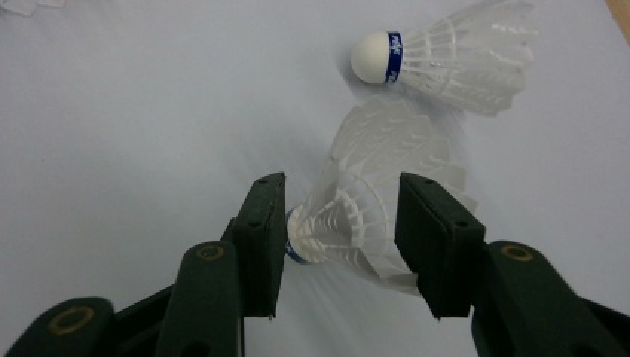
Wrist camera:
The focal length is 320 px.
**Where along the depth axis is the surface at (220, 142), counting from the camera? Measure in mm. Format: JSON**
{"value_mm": 153}

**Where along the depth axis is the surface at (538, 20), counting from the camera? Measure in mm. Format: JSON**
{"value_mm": 235}

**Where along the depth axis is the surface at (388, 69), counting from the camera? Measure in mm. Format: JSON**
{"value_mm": 162}

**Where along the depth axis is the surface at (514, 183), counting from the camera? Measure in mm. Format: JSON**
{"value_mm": 208}

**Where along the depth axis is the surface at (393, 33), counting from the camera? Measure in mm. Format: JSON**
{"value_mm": 163}

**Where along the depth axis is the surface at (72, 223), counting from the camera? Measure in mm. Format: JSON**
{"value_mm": 130}

